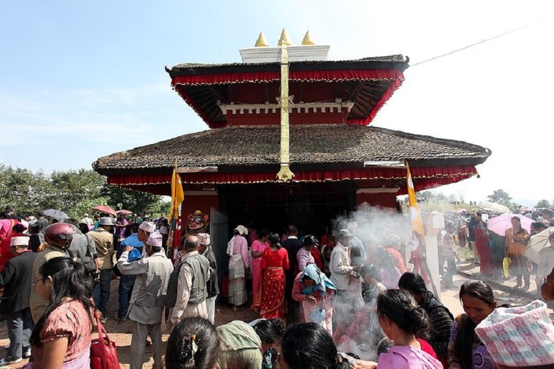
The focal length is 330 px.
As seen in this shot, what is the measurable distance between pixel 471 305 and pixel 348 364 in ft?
3.91

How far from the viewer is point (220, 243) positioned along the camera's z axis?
787cm

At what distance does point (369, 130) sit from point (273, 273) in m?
4.44

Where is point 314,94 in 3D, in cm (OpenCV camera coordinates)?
(103, -244, 902)

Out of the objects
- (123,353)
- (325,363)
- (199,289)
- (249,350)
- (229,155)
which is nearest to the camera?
(325,363)

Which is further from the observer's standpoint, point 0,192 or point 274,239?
point 0,192

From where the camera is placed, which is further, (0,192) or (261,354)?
(0,192)

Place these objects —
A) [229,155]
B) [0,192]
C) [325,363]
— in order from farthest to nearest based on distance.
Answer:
1. [0,192]
2. [229,155]
3. [325,363]

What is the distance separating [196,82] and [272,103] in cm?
208

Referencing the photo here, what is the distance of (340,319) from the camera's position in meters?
5.63

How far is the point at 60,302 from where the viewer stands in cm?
241

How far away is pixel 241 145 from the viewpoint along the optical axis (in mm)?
7664

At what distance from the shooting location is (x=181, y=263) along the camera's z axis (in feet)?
14.5

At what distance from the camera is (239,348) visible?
8.22ft

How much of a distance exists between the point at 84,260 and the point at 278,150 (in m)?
4.27

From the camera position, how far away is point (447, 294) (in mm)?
9406

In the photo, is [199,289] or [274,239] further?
[274,239]

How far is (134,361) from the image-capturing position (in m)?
4.35

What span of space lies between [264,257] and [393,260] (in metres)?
2.40

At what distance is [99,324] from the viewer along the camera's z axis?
2.66 m

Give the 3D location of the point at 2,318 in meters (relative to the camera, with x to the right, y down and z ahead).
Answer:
(-5.95, 2.91, 7.20)

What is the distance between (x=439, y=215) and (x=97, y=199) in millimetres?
31496

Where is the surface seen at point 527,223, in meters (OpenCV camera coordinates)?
(7.82, 1.23, 10.39)
